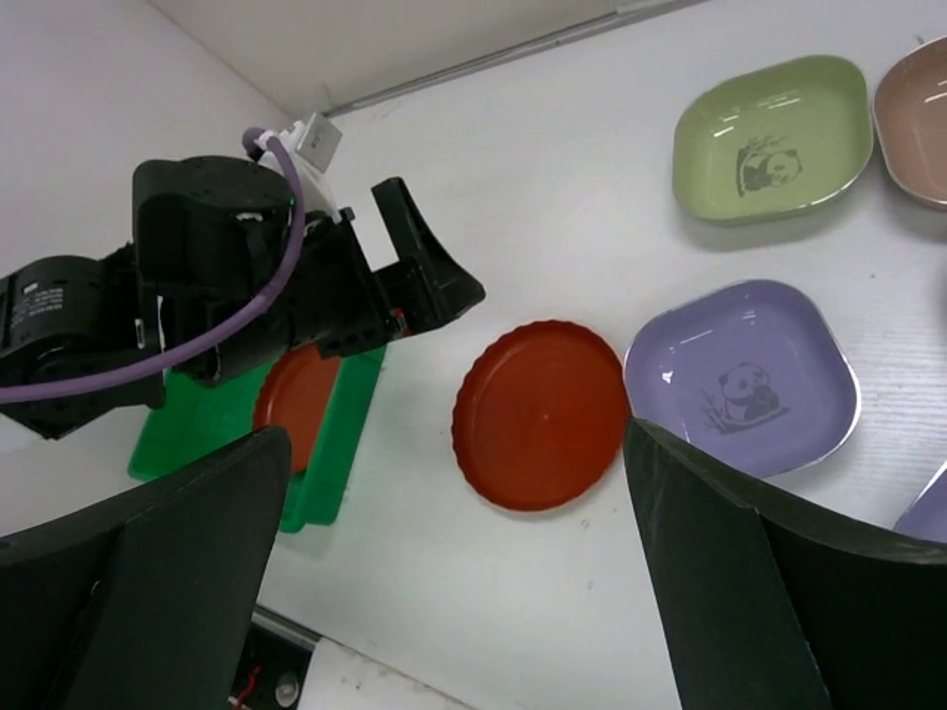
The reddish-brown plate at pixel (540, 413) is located 378 millimetres from the end effector's fingertips.
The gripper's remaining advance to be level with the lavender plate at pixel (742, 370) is 192 millimetres.
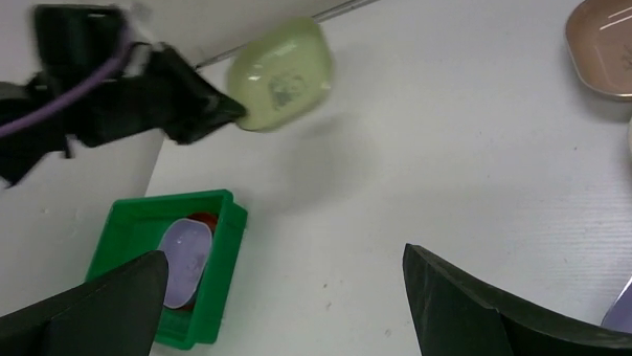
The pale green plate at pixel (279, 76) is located 423 millimetres from the end effector's fingertips.
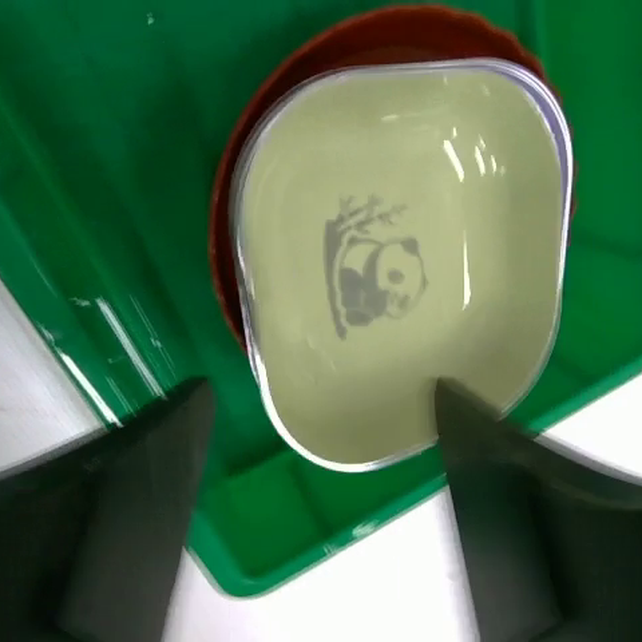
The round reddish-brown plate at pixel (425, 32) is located 146 millimetres from the end effector's fingertips.
